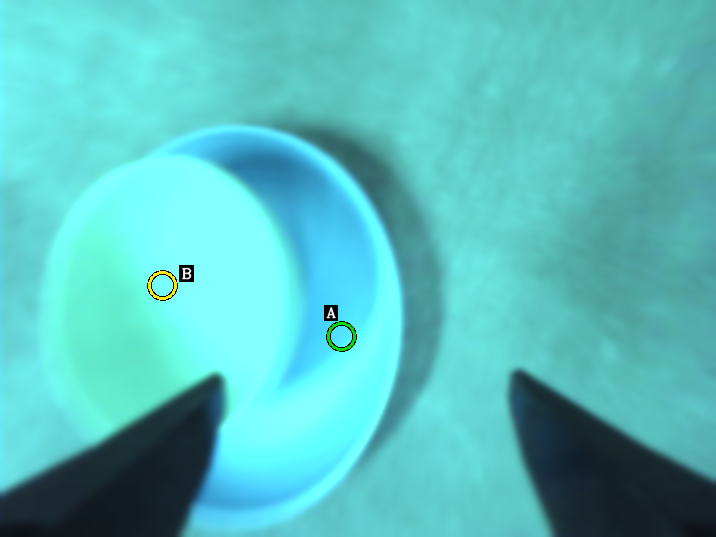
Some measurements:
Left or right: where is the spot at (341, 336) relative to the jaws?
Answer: Left for the spot at (341, 336).
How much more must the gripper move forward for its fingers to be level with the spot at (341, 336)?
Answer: That'd be 10.6 cm.
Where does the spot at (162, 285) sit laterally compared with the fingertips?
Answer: Something like 10.8 cm left.
